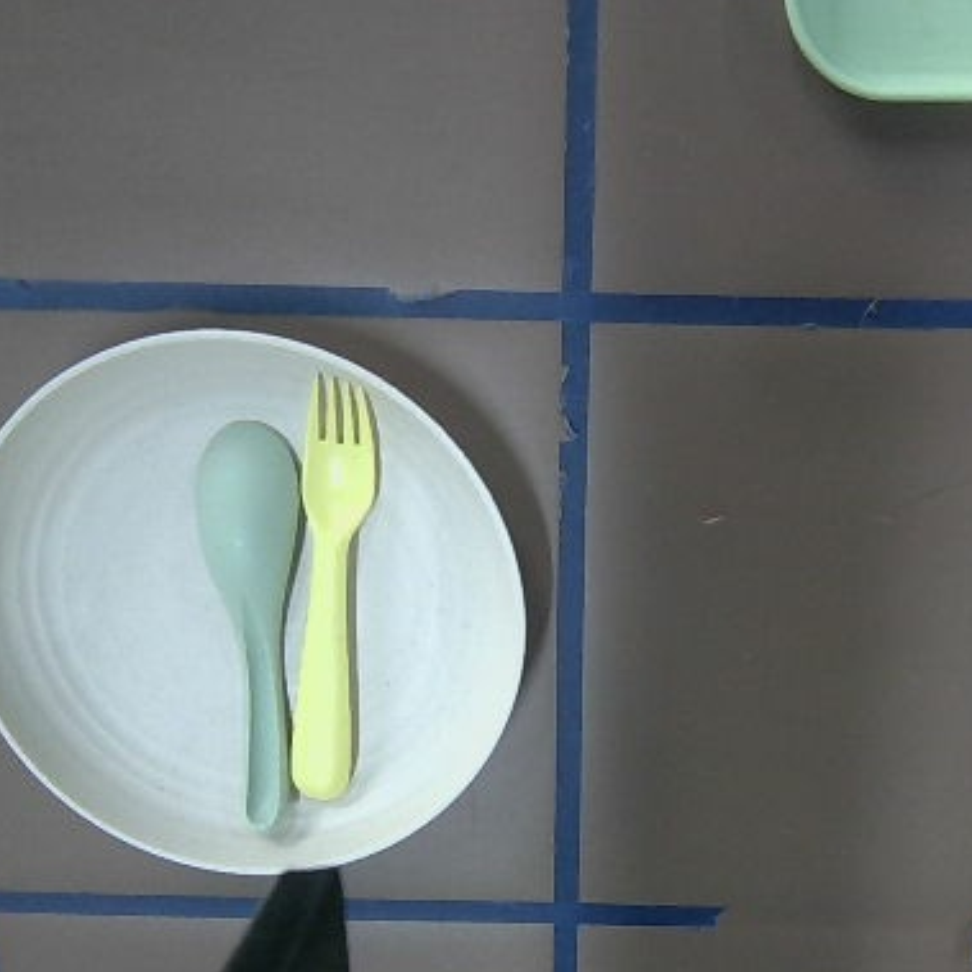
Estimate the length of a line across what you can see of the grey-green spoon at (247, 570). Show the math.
Physical size: about 14.8 cm
Endpoints: (247, 421), (247, 816)
Size in pixels = 816 - 421 = 395 px
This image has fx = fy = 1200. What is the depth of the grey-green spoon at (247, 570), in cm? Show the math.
Depth = focal length * physical size / size in pixels = 1200 * 14.8 / 395 = 45.0 cm
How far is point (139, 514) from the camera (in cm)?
43.1
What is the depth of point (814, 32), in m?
0.38
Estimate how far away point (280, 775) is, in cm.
44.9
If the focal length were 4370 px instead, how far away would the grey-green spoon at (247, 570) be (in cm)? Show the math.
Depth = focal length * physical size / size in pixels = 4370 * 14.8 / 395 = 163.7 cm
